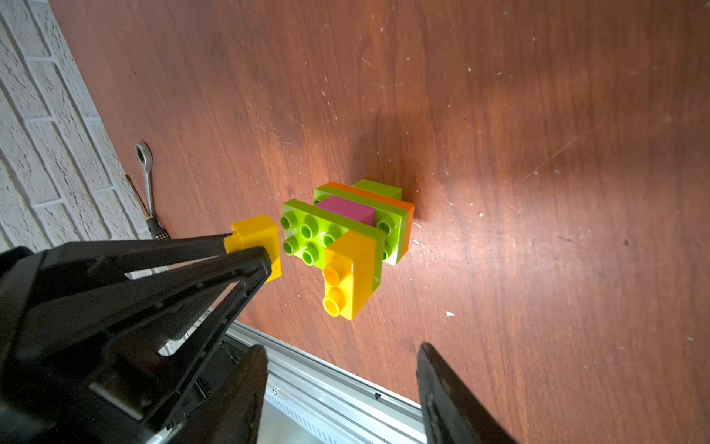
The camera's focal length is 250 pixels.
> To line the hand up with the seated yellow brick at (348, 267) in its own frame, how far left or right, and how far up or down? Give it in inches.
0.1 right, 1.0 up
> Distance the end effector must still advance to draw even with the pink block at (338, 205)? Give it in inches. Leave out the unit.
2.7
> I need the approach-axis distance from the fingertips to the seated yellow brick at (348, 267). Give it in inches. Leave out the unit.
0.8
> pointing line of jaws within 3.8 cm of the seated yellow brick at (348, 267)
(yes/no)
yes
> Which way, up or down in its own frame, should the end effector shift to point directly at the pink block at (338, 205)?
up
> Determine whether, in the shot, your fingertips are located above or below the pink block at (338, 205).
below
